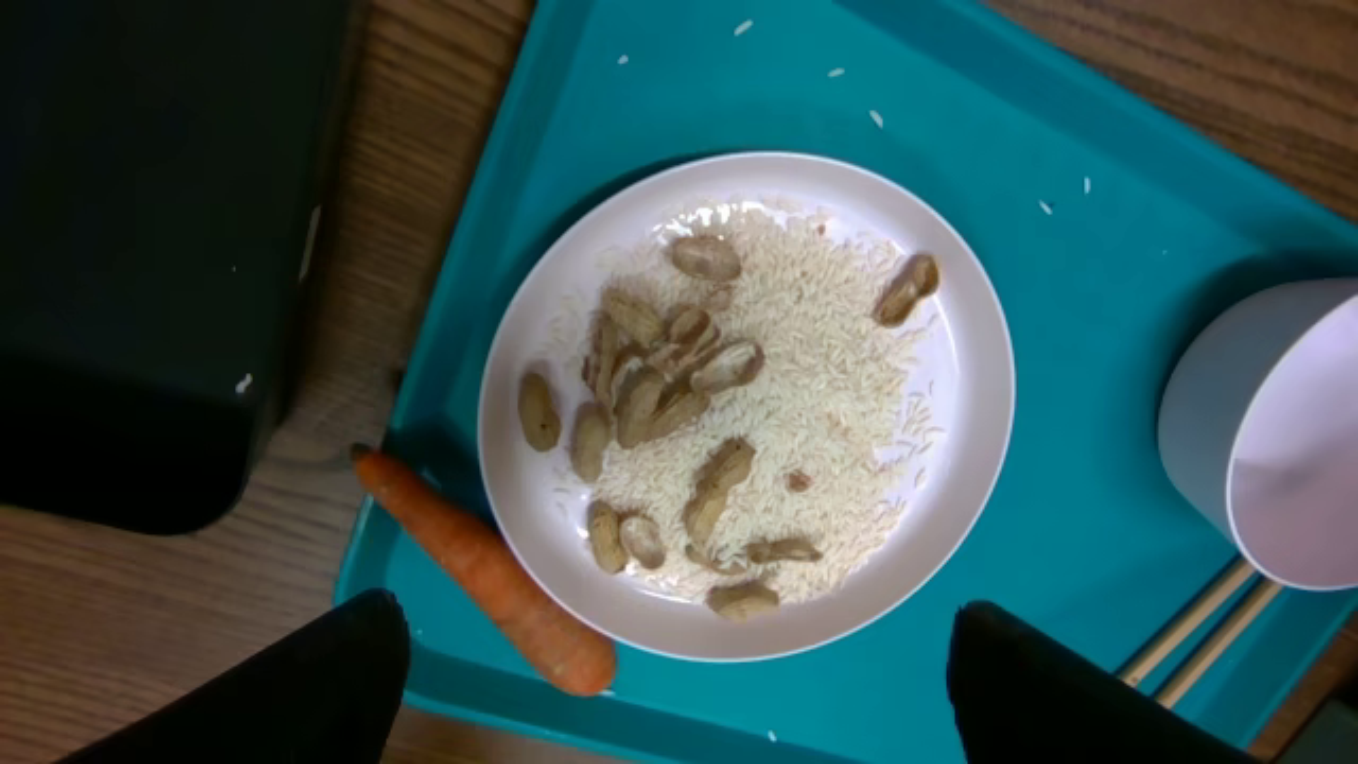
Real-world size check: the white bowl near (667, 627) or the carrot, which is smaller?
The carrot
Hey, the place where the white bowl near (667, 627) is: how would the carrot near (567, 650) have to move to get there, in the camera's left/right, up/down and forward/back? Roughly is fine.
35 mm to the right, 2 mm up, 18 mm forward
